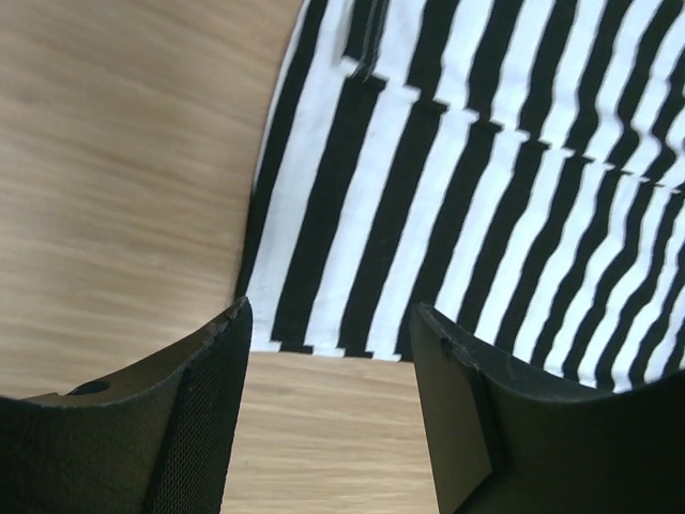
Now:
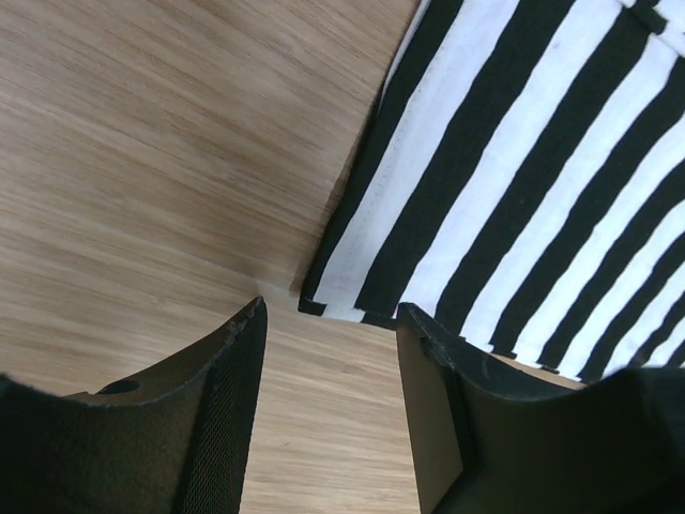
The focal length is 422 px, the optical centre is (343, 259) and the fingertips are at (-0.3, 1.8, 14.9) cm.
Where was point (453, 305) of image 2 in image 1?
[353, 328]
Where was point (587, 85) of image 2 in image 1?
[406, 154]
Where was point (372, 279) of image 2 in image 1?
[280, 317]
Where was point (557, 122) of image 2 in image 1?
[392, 182]
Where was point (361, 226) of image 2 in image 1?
[261, 280]
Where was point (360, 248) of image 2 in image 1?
[264, 296]
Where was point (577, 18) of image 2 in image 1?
[382, 116]
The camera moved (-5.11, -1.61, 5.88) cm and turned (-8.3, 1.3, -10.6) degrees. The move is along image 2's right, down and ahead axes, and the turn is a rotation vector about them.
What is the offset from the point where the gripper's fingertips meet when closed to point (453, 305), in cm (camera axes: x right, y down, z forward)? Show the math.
In image 1: (353, 328)
Lens distortion: small
With the camera's turn undone = (353, 328) rotated by (8.3, -1.3, 10.6) degrees = (336, 266)
Disparity in x = 336 - 453 = -117 px
Pixels from centre = 336 - 343 = -7 px
Depth = (focal length · move right - pixels from centre · move ahead) / disparity = (422 · (-5.11) - (-7) · 5.88) / (-117) = (-2156.42 - (-41.16)) / (-117) = -2115.26 / (-117) = 18.1 cm
Right of the camera = (x - centre x) · depth / focal length = (453 - 343) · 18.1 / 422 = 4.7 cm
Down from the camera = (y - centre y) · depth / focal length = (305 - 259) · 18.1 / 422 = 2.0 cm
From the fingertips = (right, down, depth) - fingertips = (4.7, 2.0, 18.1) - (-0.3, 1.8, 14.9) = (5.0, 0.2, 3.2) cm
Between the fingers? no
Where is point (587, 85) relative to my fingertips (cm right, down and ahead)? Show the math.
In image 1: (406, 154)
Lens distortion: small
With the camera's turn undone = (406, 154) rotated by (8.3, -1.3, 10.6) degrees = (424, 100)
Disparity in x = 424 - 587 = -163 px
Pixels from centre = 424 - 343 = 81 px
Depth = (focal length · move right - pixels from centre · move ahead) / disparity = (422 · (-5.11) - 81 · 5.88) / (-163) = (-2156.42 - 476.28) / (-163) = -2632.7 / (-163) = 16.2 cm
Right of the camera ≈ 9.5 cm
Down from the camera ≈ -6.8 cm
From the fingertips = (right, down, depth) - fingertips = (9.5, -6.8, 16.2) - (-0.3, 1.8, 14.9) = (9.8, -8.6, 1.3) cm
Between the fingers? no
